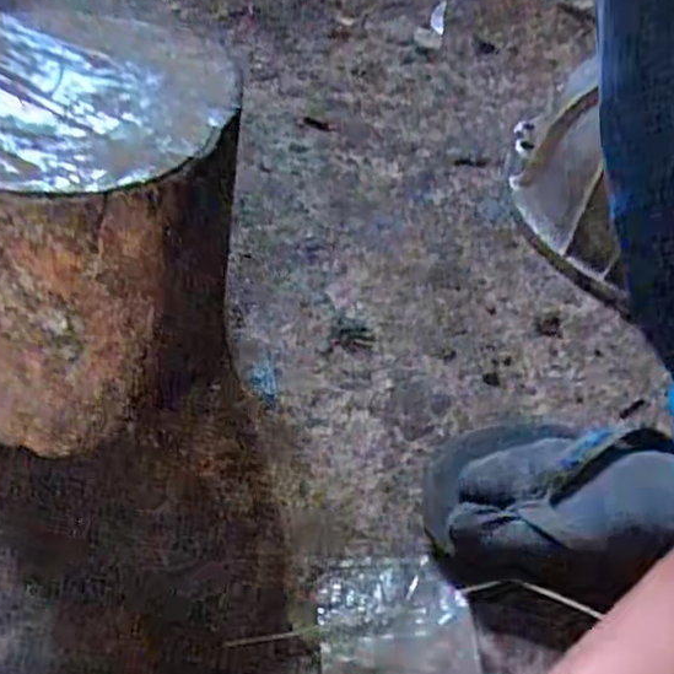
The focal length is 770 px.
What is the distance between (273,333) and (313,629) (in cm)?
23.1

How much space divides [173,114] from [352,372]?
22.9 centimetres

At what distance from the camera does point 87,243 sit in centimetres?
37.2

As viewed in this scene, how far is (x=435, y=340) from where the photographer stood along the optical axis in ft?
1.939

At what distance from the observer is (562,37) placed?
93.1cm

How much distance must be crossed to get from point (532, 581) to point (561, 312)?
253mm

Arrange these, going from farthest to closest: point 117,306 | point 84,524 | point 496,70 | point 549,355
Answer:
point 496,70
point 549,355
point 84,524
point 117,306

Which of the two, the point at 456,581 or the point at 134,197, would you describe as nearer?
the point at 134,197

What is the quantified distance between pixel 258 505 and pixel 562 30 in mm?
719

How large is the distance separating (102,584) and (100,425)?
98 mm

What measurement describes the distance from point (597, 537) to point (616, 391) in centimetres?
16.5

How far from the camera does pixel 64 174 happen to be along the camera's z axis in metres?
0.365

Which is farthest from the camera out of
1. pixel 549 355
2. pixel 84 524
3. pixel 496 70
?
pixel 496 70

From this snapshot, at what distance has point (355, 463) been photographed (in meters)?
0.511

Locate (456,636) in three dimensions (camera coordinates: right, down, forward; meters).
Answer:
(0.067, 0.169, 0.428)

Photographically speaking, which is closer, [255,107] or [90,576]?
[90,576]

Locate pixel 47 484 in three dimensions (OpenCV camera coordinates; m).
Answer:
(-0.184, 0.093, 0.470)

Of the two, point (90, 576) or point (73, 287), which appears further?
point (90, 576)

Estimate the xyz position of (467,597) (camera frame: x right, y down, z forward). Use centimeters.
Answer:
(7.5, 15.0, 44.1)

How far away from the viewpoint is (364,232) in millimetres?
666

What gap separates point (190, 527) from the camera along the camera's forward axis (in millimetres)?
462

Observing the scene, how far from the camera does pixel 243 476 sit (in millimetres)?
490

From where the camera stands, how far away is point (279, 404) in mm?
532
